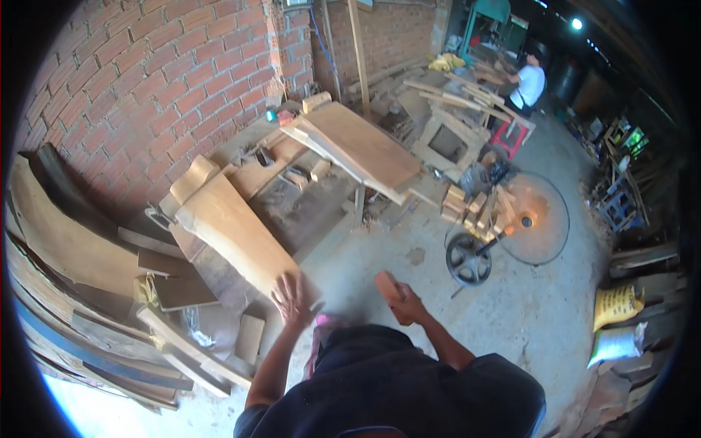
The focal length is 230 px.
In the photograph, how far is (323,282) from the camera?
1.316 meters

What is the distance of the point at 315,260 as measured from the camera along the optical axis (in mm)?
1344

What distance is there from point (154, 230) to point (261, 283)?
0.858 metres

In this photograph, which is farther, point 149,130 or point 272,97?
point 272,97

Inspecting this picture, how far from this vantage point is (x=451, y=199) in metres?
1.569

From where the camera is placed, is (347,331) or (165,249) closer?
(347,331)

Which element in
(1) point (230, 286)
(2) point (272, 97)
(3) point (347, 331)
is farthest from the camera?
(2) point (272, 97)

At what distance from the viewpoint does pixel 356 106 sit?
5.697ft

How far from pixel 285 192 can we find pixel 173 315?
79.2 cm

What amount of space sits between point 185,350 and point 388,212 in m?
1.496

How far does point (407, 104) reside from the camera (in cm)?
174.5

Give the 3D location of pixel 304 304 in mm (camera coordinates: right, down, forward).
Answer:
(-124, 227, 564)

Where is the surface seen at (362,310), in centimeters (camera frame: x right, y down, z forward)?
(7.0, 53.1, 125.0)

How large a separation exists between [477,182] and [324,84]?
155.2cm

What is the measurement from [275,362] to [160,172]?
1.165 metres

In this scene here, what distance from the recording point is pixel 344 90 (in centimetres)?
169.3

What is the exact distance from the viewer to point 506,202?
1.578 meters

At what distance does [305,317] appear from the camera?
1.758 feet

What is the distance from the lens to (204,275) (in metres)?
0.616

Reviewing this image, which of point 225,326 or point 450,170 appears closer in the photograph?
point 225,326

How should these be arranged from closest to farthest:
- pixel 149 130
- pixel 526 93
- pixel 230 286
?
pixel 230 286, pixel 149 130, pixel 526 93

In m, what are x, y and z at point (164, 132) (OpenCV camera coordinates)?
(-0.940, -0.439, 0.774)

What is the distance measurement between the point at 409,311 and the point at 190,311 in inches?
37.46
